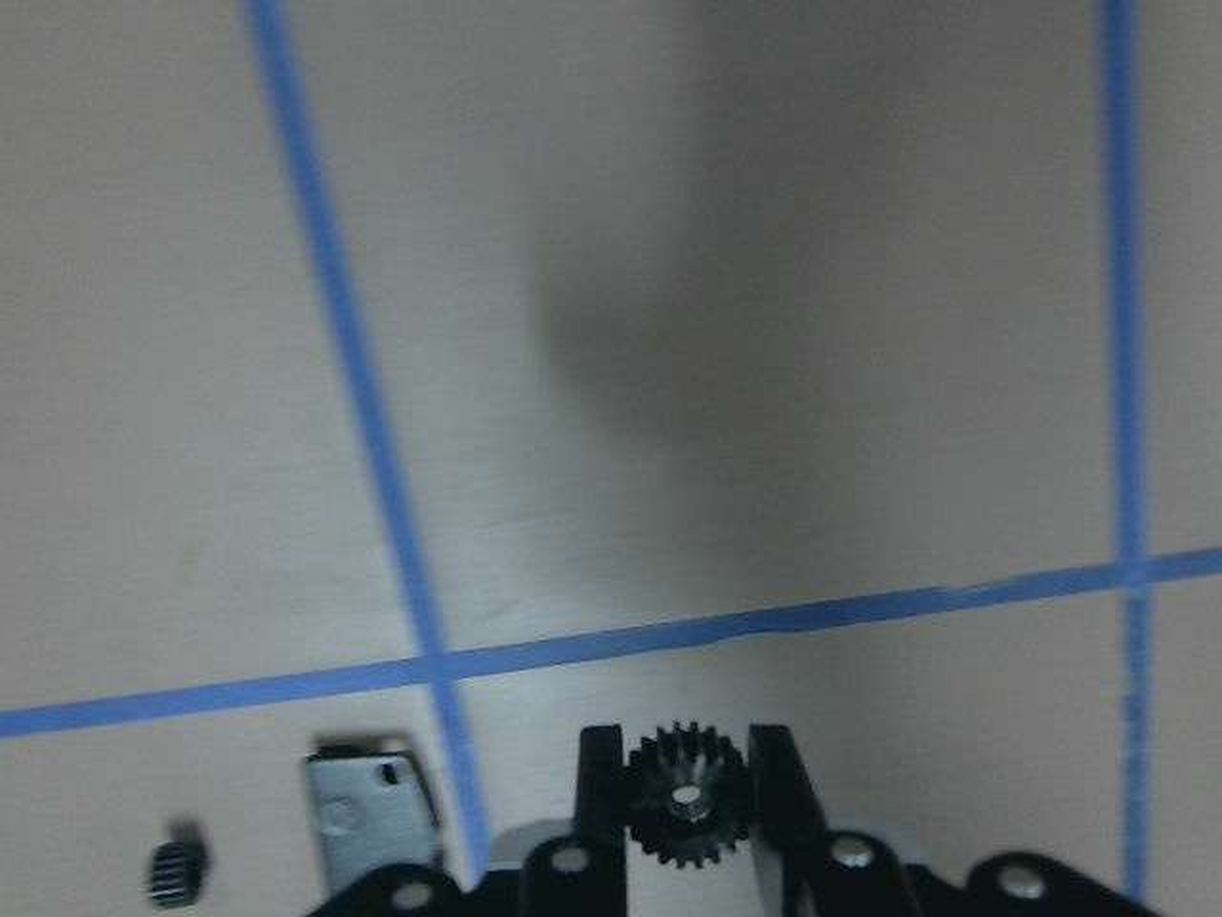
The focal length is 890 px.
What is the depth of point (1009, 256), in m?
0.27
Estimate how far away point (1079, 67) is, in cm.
25.6
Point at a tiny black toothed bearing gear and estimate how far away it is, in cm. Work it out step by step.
Location: (690, 788)
Edges: (688, 728), (688, 862)
Apparent size = 862 - 728 = 134 px
Physical size ~ 2.2 cm
Distance = focal length * physical size / apparent size = 890 * 2.2 / 134 = 14.6 cm
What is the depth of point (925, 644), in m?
0.30
